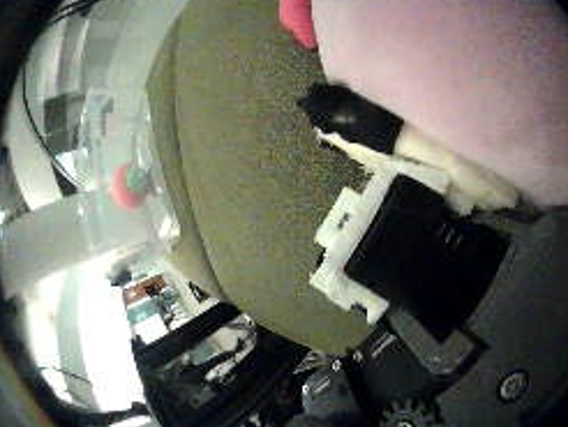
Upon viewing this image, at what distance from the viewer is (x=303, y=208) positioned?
125 mm

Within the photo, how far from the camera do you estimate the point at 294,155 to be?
0.381ft

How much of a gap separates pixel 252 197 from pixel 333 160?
0.086m

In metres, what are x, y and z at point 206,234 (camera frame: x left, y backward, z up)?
(0.123, -0.267, -0.034)

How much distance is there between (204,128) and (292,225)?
0.161m

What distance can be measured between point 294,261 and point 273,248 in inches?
0.96

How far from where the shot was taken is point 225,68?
140 millimetres

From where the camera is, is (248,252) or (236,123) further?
(248,252)

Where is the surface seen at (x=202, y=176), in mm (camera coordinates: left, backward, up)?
(111, -221, 48)

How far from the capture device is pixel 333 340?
0.154 meters

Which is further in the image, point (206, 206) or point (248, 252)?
point (206, 206)

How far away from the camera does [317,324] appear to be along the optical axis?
0.523 ft

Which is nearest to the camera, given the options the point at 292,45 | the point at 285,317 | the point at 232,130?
the point at 292,45

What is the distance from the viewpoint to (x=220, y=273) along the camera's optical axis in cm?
28.4

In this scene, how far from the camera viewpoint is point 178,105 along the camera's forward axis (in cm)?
23.6

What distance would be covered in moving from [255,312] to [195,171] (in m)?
0.227

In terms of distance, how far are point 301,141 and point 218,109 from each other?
11.6cm

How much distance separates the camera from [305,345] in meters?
0.193

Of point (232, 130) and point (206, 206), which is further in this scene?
point (206, 206)

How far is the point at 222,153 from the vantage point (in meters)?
0.173

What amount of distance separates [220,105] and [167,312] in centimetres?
661.9

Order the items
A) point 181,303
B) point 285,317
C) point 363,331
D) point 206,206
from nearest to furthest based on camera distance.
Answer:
point 363,331, point 285,317, point 206,206, point 181,303

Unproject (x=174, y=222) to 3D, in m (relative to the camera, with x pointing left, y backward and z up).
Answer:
(0.222, -0.323, -0.021)
